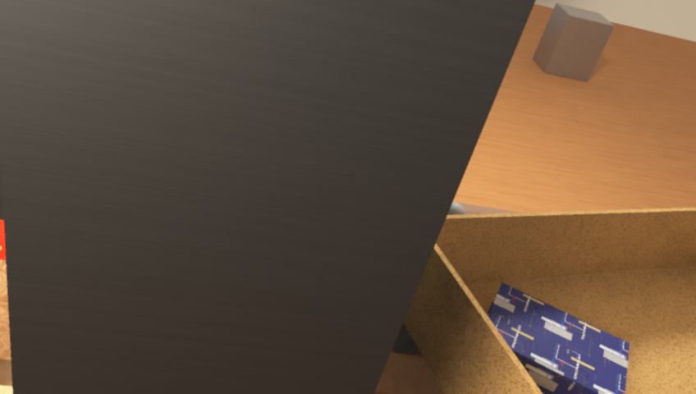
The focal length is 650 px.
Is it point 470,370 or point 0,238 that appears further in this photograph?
point 470,370

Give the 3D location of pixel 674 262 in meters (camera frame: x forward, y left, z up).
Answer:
(1.061, -0.536, -0.107)

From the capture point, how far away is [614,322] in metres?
0.902

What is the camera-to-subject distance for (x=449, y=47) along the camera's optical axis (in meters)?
0.320

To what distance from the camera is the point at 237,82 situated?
32.1cm

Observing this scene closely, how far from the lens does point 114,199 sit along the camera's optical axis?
353 mm

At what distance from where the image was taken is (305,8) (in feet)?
0.993

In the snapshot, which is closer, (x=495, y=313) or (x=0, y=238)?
(x=0, y=238)

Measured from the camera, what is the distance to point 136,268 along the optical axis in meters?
0.382

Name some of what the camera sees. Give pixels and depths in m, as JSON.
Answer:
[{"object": "book", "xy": [559, 346], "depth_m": 0.774}]

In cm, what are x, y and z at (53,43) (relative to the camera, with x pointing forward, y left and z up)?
(30.1, 13.7, 7.2)

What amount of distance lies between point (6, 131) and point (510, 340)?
1.981ft

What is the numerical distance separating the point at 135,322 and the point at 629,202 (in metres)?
2.641

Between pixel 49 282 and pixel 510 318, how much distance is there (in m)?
0.567

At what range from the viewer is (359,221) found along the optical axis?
0.377 meters

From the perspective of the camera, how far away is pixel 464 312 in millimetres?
684

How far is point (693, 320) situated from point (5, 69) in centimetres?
96.4

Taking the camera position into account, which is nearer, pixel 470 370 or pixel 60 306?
pixel 60 306
